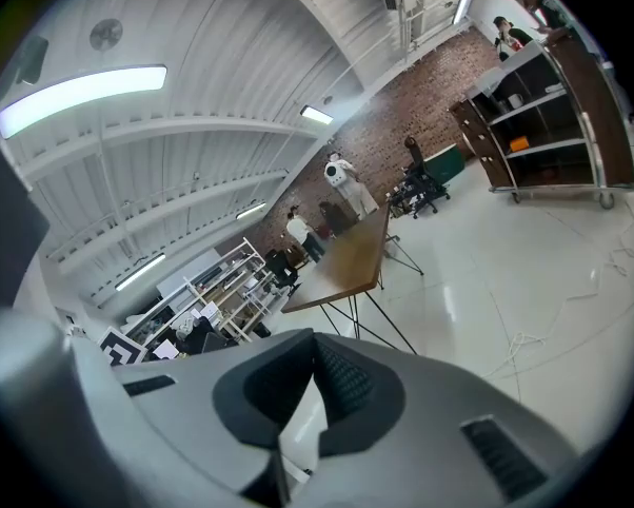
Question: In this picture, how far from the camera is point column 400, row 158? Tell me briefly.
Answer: It's roughly 9.3 ft from the lens.

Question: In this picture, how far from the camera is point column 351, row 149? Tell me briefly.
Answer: It's roughly 10.4 ft from the lens.

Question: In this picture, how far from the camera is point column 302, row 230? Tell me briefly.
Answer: It's roughly 10.7 ft from the lens.

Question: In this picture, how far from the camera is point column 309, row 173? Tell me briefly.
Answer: It's roughly 12.9 ft from the lens.

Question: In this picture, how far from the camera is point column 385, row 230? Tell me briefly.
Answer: It's roughly 2.4 ft from the lens.

